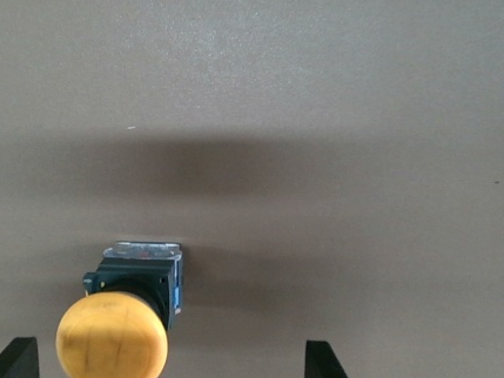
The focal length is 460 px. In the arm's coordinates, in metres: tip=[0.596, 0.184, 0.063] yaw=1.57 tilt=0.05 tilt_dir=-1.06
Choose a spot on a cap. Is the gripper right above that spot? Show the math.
Cap: at (112, 344)
Going straight down, the gripper lands at: (187, 295)
Gap right in the picture ≈ -0.020 m
Gap up in the picture ≈ 0.009 m (measured in the arm's xy plane; from this camera angle, the point appears below the landing spot)
Picture right, in the arm's axes = (cos(yaw), sin(yaw)) = (cos(1.57), sin(1.57)) = (0.001, 1.000)
Picture up, in the arm's axes = (-sin(yaw), cos(yaw)) = (-1.000, 0.001)
Move = gap right · picture right + gap up · picture up = -0.020 · (0.001, 1.000) + 0.009 · (-1.000, 0.001) = (-0.009, -0.020) m
New position = tip + move = (0.596, 0.184) + (-0.009, -0.020) = (0.587, 0.164) m
Distance to move = √((-0.009)² + (-0.020)²) = 0.022 m
Lined up (within 0.02 m)? 0.022 ≥ 0.02, so no
